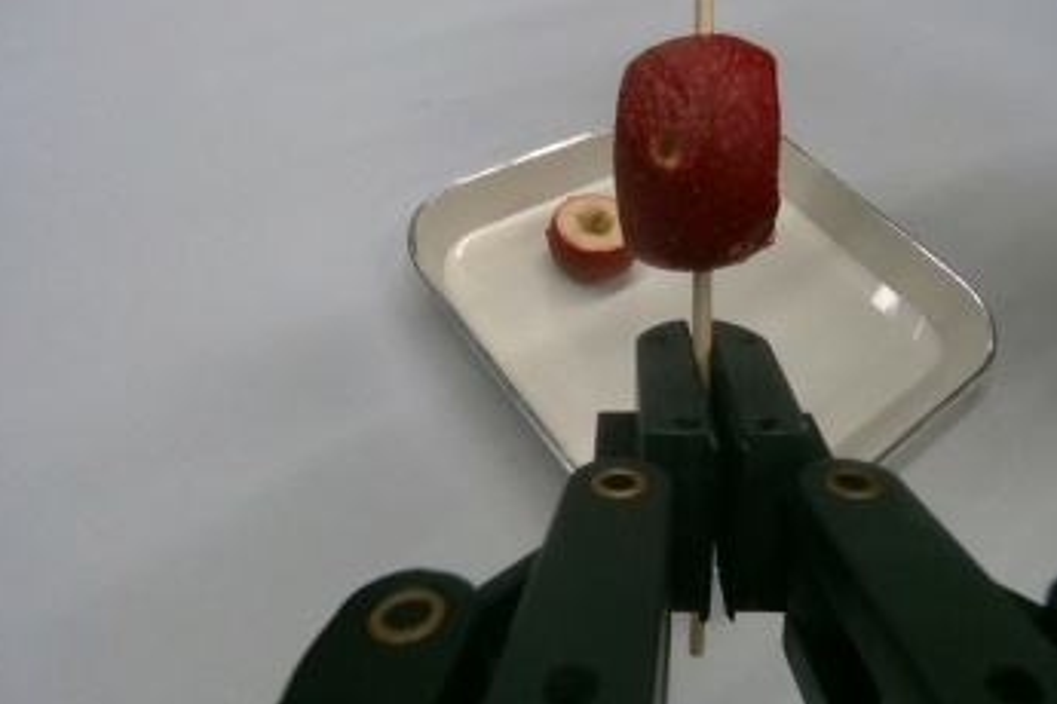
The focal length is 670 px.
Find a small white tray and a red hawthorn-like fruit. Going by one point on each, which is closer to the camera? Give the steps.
Small white tray: at (926, 301), depth ≈ 23.2 cm
Red hawthorn-like fruit: at (700, 154), depth ≈ 8.3 cm
Comparison: 8.3 < 23.2
Closer to the camera: red hawthorn-like fruit
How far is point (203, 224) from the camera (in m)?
0.217
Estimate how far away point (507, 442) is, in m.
0.185
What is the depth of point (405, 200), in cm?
23.7
